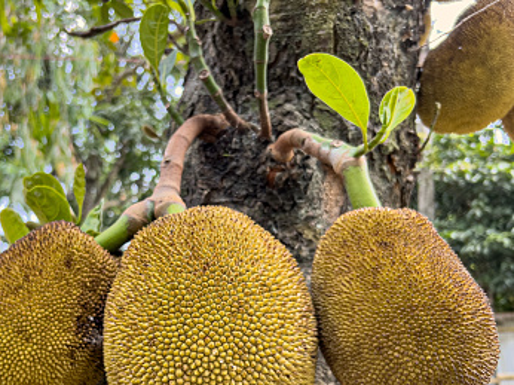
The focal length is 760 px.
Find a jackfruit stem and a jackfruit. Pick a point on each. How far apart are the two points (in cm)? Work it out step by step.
Jackfruit stem: at (165, 182), depth ≈ 113.8 cm
Jackfruit: at (211, 344), depth ≈ 88.4 cm
Difference in the image plane ≈ 22.4 cm
Depth difference = 113.8 − 88.4 = 25.4 cm
Total distance = √(difference in the image plane² + depth difference²) = √(22.4² + 25.4²) = 33.9 cm
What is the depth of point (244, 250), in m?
0.954
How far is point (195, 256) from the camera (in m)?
0.950
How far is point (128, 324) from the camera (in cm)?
94.0
